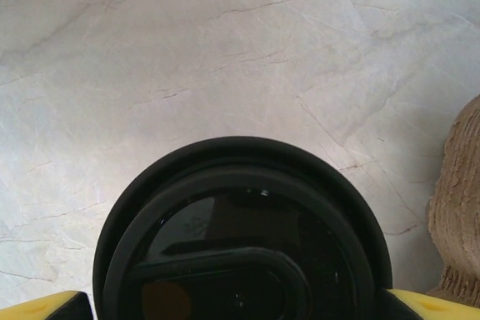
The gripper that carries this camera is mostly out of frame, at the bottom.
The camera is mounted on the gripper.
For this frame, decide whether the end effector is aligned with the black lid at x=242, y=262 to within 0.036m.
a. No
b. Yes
b
